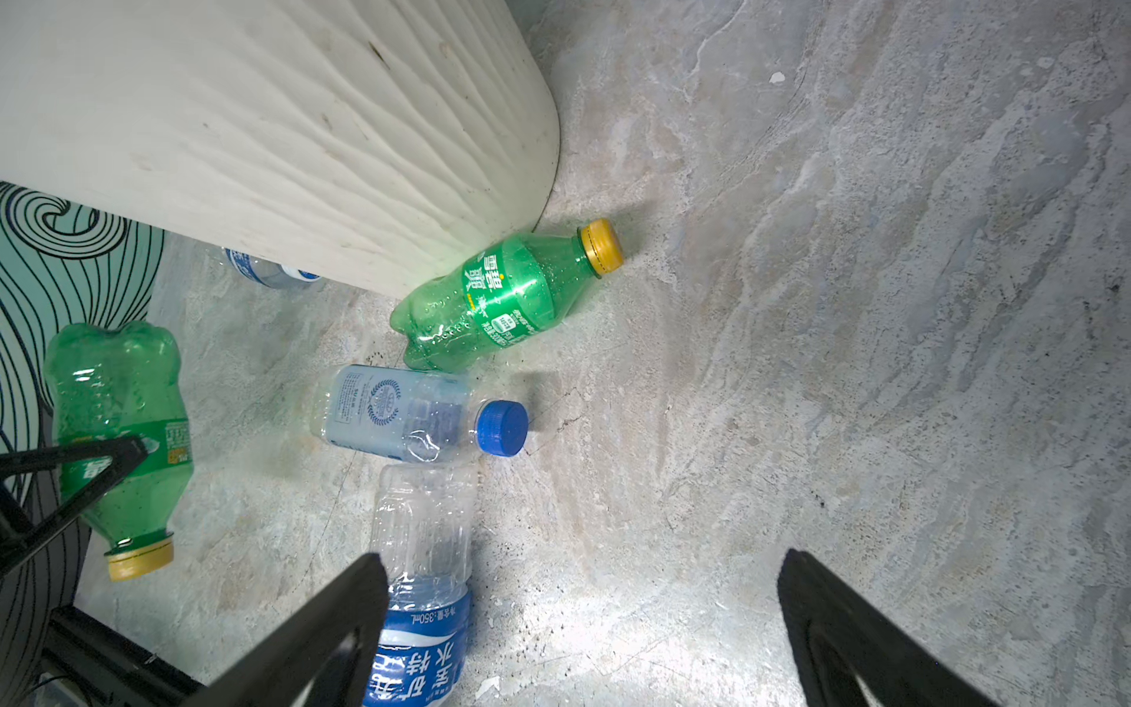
**Question:** If a horizontal line swept down the image from its top edge, which would it touch first, the loose green bottle seen at (501, 293) or the blue-cap bottle seen at (404, 413)?
Options: the blue-cap bottle | the loose green bottle
**Answer:** the loose green bottle

**Question:** Cropping slivers off the image's lower edge, which object is lost sooner, the white-cap bottle seen at (422, 551) or the blue-cap bottle seen at (404, 413)?
Options: the blue-cap bottle | the white-cap bottle
**Answer:** the white-cap bottle

